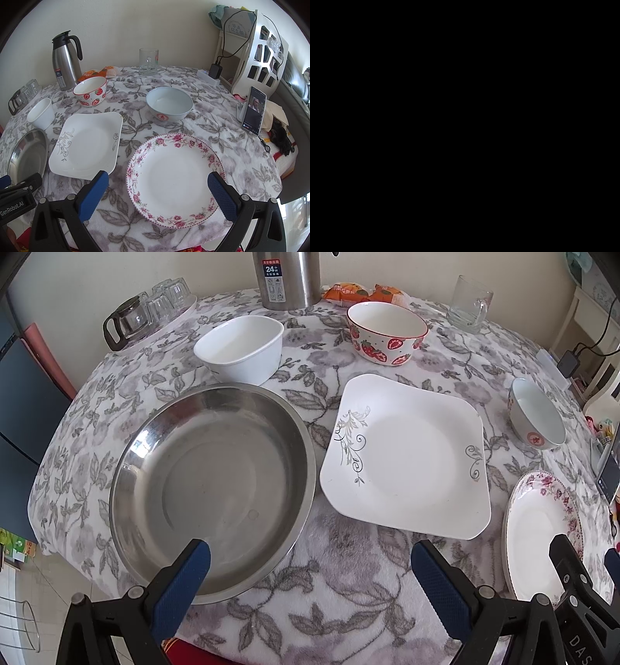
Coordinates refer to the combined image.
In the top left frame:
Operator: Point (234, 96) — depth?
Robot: Point (234, 96) has a depth from the camera of 42.2 centimeters.
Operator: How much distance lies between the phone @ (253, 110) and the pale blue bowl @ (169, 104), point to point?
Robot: Measured in 3D, the distance from the phone @ (253, 110) to the pale blue bowl @ (169, 104) is 27.8 centimeters.
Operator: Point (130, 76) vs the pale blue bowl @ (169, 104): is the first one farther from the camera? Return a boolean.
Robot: True
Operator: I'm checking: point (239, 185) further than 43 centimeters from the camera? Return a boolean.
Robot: False
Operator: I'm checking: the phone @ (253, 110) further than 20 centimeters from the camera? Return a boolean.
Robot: True
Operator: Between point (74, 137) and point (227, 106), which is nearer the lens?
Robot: In the comparison between point (227, 106) and point (74, 137), the closer to the camera is point (74, 137).
